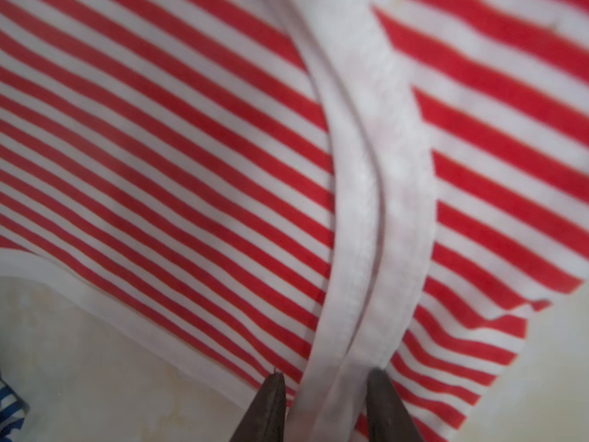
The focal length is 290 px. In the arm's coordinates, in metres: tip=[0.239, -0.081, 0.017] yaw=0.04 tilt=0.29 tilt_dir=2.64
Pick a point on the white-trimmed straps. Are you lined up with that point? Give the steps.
White-trimmed straps: at (375, 203)
Spot straight below the gripper: (322, 382)
Offset right in the image ≈ 0.014 m
Offset up in the image ≈ 0.057 m
Image right, in the arm's axes = (cos(yaw), sin(yaw)) = (cos(0.04), sin(0.04)) = (0.999, 0.040)
Image up, in the arm's axes = (-sin(yaw), cos(yaw)) = (-0.040, 0.999)
Move = offset right * image right + offset up * image up = 0.014 * (0.999, 0.040) + 0.057 * (-0.040, 0.999) = (0.012, 0.058) m
New position = tip + move = (0.239, -0.081) + (0.012, 0.058) = (0.251, -0.023) m
Distance to move = sqrt(0.012^2 + 0.058^2) = 0.059 m
Lined up (within 0.02 m)? 0.059 >= 0.02, so no
